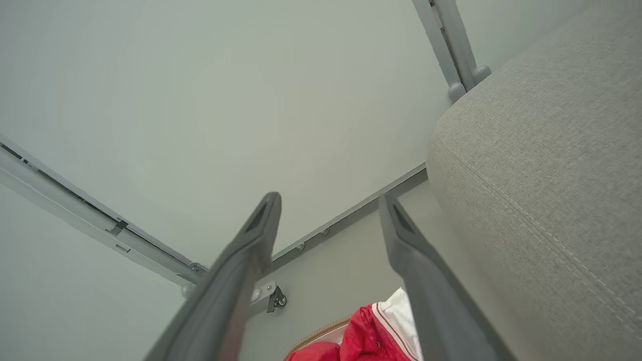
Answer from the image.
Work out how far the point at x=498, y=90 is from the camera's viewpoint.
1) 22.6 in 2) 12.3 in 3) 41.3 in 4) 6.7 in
2)
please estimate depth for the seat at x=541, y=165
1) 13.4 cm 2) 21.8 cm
2)
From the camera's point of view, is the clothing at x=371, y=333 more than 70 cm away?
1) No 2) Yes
1)
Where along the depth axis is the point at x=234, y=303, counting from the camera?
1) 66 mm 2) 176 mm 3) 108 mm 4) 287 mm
1)
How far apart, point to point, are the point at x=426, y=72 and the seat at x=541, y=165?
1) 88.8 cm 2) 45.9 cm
2)
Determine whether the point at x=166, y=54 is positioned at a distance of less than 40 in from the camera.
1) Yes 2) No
1)
